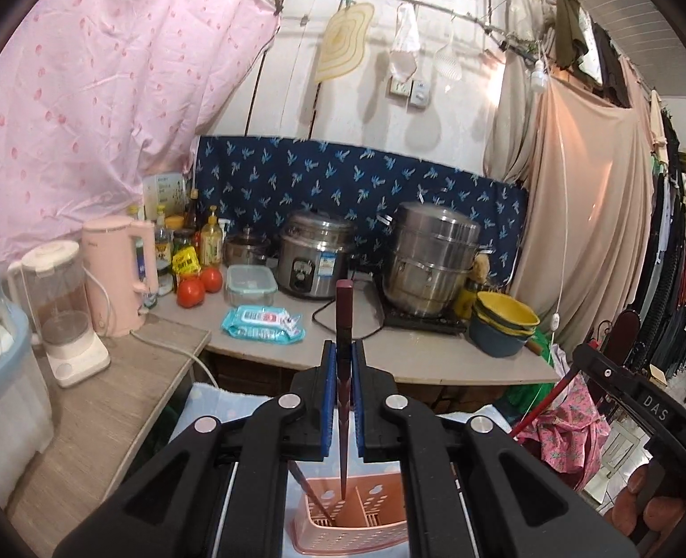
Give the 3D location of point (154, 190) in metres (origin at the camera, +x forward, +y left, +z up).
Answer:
(0.773, 0.674, 0.315)

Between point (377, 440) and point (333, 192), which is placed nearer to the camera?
point (377, 440)

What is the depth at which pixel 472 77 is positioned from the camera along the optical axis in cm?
94.3

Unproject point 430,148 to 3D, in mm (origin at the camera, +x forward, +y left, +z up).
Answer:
(1078, -388, 575)

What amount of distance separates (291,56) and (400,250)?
993 mm

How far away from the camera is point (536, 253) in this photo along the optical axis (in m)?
0.975

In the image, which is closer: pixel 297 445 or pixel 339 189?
pixel 297 445

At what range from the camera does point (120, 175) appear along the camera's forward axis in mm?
566

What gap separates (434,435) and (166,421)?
1.745 feet

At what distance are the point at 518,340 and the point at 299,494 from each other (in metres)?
0.727

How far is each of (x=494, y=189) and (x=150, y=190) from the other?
1.366 meters

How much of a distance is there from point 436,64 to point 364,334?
1010 millimetres

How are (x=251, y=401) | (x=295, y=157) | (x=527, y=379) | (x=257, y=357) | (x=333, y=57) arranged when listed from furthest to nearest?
(x=295, y=157) → (x=333, y=57) → (x=527, y=379) → (x=257, y=357) → (x=251, y=401)

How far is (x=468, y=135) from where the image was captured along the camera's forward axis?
1.054m

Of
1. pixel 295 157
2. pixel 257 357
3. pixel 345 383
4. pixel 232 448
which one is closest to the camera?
pixel 232 448

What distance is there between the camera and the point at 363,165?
994mm

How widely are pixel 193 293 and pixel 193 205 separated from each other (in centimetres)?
40.1

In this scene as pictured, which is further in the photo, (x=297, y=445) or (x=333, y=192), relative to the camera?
(x=333, y=192)

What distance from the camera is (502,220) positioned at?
3.302 feet

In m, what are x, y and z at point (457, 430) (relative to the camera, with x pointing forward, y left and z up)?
(0.069, -0.034, -0.046)

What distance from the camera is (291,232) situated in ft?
2.737

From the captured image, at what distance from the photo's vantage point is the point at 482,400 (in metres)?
0.816

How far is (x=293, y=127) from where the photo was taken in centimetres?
103.5
